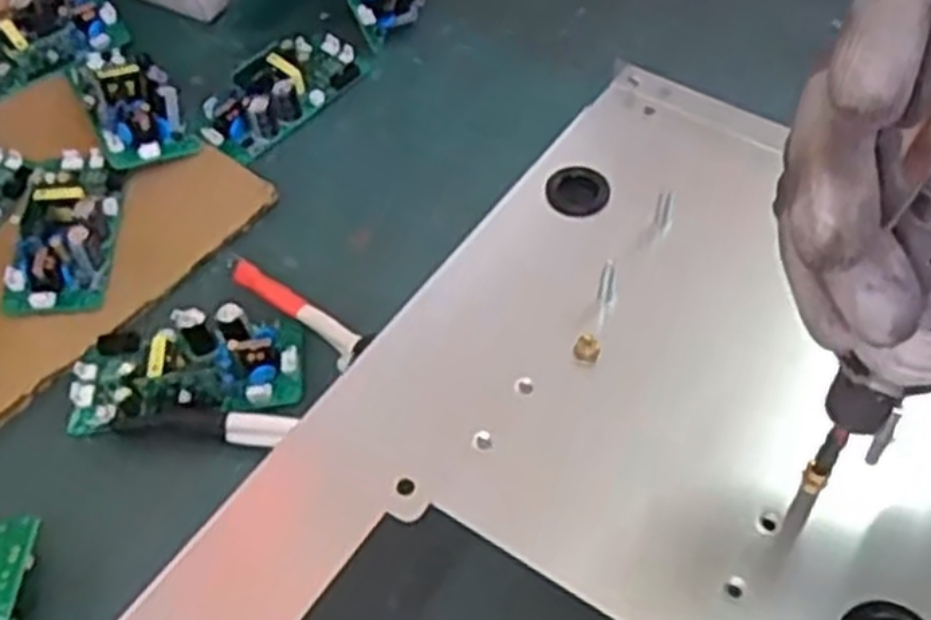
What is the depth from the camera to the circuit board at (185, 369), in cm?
52.3
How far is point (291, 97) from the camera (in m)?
0.65
